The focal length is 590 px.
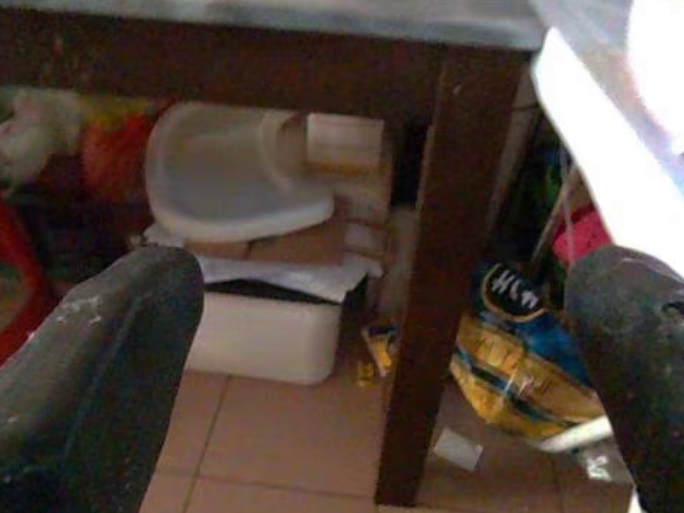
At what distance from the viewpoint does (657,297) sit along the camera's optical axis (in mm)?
78

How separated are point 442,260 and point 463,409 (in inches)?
20.36

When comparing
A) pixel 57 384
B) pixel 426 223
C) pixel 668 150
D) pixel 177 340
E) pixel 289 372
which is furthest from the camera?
pixel 289 372

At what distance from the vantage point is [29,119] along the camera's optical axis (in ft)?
3.410

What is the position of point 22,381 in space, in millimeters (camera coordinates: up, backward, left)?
(-13, -63, 34)

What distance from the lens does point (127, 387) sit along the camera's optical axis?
2.77 inches

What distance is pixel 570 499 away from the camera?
0.894 meters

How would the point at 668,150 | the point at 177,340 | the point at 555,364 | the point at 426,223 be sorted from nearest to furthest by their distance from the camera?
the point at 177,340
the point at 668,150
the point at 426,223
the point at 555,364

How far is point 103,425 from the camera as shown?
0.065 m

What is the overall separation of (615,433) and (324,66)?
1.339 ft

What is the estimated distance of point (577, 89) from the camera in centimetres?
34.1

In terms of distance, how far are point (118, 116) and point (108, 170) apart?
9.8 centimetres

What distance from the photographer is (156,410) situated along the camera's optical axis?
0.263 ft

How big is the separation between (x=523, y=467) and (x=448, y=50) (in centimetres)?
72.8

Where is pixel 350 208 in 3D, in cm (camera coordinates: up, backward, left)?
(8.2, -99.3, -1.5)

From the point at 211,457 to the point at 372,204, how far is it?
0.484m

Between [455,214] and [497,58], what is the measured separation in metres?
0.148

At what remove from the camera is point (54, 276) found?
1185 millimetres

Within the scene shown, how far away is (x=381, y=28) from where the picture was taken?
0.420m

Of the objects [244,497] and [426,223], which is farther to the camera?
[244,497]

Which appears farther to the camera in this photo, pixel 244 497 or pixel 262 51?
pixel 244 497

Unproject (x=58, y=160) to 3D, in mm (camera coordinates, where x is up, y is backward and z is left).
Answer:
(179, -1086, 526)

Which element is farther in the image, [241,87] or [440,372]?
[440,372]
